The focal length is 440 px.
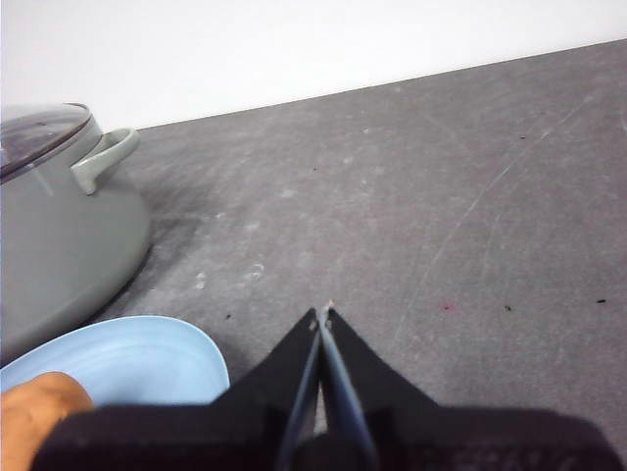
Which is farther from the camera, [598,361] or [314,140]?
[314,140]

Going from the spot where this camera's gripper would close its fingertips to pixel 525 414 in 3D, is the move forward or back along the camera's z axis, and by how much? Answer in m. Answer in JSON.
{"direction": "back", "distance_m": 0.077}

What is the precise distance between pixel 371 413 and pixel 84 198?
325 millimetres

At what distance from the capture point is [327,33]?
0.688 metres

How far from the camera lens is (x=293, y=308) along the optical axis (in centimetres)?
32.2

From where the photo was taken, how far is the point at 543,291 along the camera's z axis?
0.279m

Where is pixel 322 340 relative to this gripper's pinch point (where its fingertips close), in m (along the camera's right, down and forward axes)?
(0.000, 0.001, -0.023)

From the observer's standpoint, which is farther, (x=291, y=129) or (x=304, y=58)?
(x=304, y=58)

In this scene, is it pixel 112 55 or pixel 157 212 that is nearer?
pixel 157 212

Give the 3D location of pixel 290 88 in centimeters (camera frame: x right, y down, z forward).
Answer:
(-5.2, -24.5, 74.7)

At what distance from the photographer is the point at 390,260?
34.1cm

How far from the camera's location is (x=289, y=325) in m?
0.309

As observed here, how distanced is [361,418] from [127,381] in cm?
26.4

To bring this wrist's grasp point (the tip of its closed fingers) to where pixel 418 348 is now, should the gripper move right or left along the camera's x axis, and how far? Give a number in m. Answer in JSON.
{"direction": "right", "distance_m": 0.059}

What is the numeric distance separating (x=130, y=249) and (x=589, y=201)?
37.1cm

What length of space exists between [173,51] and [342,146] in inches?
15.22

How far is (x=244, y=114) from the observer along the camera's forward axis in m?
0.761

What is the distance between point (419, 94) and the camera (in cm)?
63.8

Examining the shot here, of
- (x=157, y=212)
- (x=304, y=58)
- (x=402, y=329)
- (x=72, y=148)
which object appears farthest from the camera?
(x=304, y=58)

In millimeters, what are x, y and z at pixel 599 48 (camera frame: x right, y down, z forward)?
(393, -263, 626)

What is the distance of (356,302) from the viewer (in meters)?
0.311

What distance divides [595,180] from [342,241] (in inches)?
8.42

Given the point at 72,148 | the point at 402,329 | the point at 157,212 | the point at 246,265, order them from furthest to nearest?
the point at 157,212, the point at 246,265, the point at 72,148, the point at 402,329

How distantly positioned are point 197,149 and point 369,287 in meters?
0.438

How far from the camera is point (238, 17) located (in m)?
0.694

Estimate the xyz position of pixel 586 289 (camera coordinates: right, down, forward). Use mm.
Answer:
(163, 34, 273)

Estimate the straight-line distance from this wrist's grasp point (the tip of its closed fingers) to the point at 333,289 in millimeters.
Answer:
196
